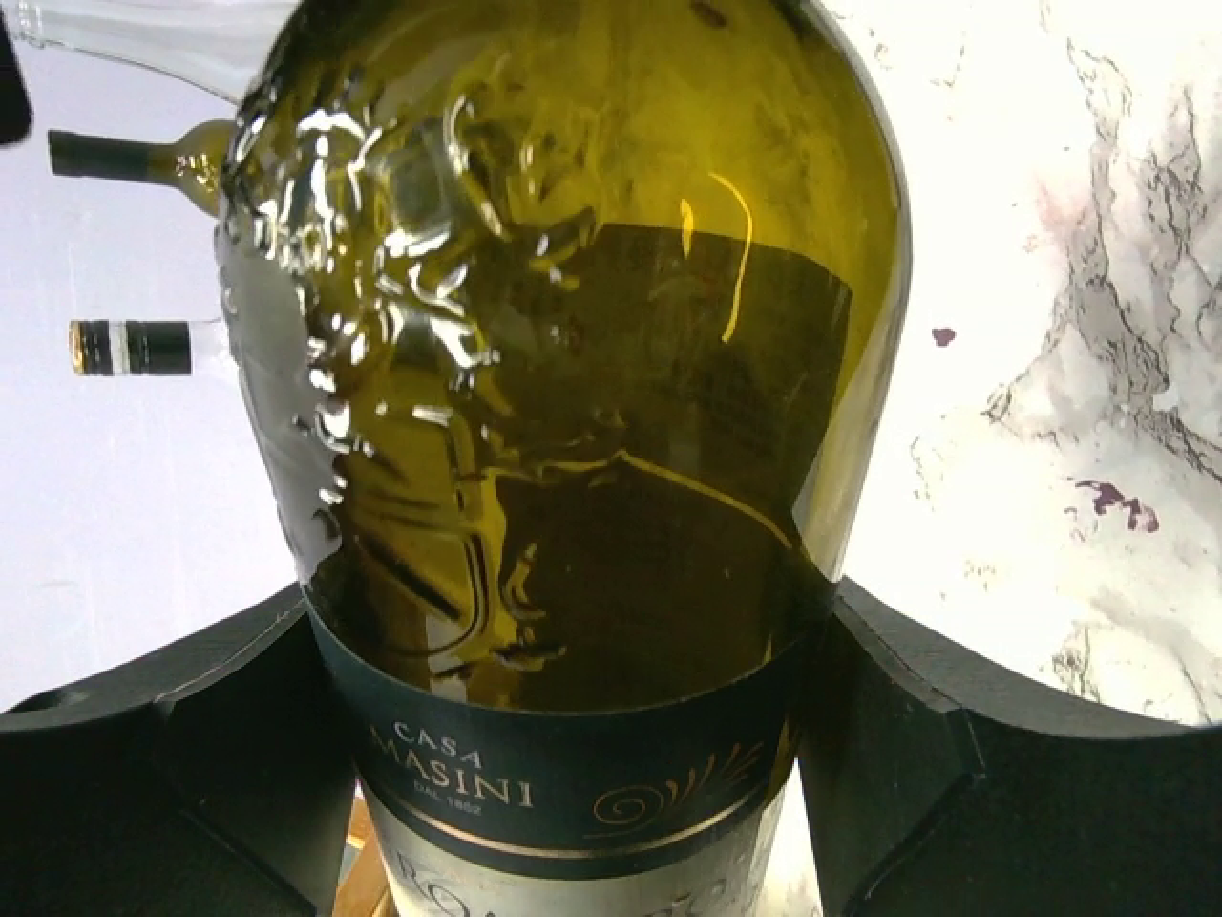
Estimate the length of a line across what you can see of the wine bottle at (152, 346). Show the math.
Actual size ≈ 2.8 cm
Edge pixels: (152, 321), (152, 375)
Apparent size = 375 − 321 = 54 px
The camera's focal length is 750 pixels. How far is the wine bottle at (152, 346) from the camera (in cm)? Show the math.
Distance = focal length × actual size / apparent size = 750 × 2.8 / 54 = 38.9 cm
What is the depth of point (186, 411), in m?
0.665
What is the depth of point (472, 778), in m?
0.083
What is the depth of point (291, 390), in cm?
7.1
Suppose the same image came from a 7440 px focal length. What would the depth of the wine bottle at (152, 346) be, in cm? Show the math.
Distance = focal length × actual size / apparent size = 7440 × 2.8 / 54 = 385.8 cm
